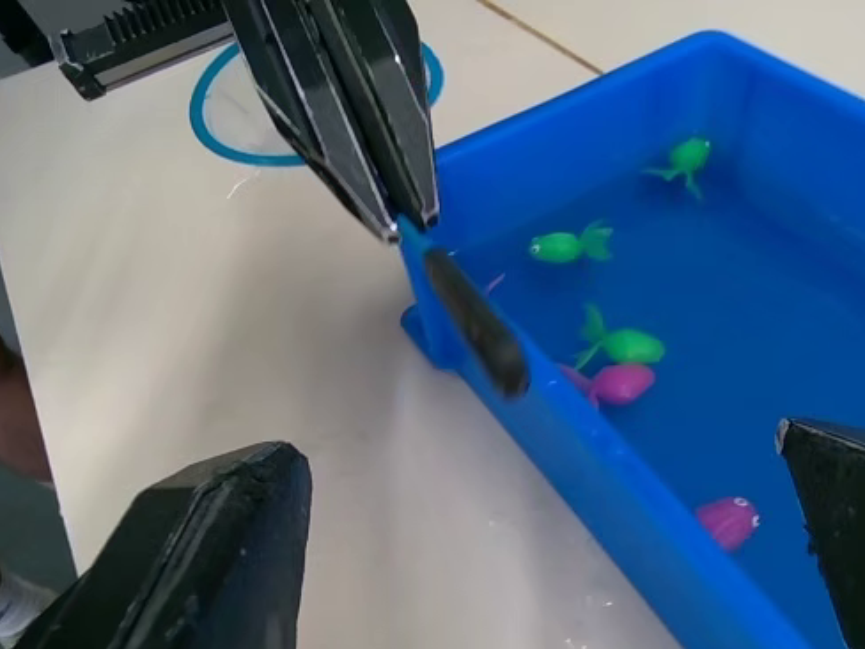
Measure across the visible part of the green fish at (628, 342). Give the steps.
Physical span ≈ 3.3 cm
Endpoints: (581, 336), (664, 348)
Span in pixels = sqrt((664 - 581)^2 + (348 - 336)^2) = 84 px
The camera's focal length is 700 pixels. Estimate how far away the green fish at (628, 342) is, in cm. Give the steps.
Distance from the camera = focal length * physical span / span in pixels = 700 * 3.3 / 84 = 27.5 cm
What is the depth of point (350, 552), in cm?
25.8
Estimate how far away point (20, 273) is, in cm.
37.5
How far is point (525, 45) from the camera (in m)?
0.444
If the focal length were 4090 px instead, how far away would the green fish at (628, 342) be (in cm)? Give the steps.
Distance from the camera = focal length * physical span / span in pixels = 4090 * 3.3 / 84 = 160.7 cm
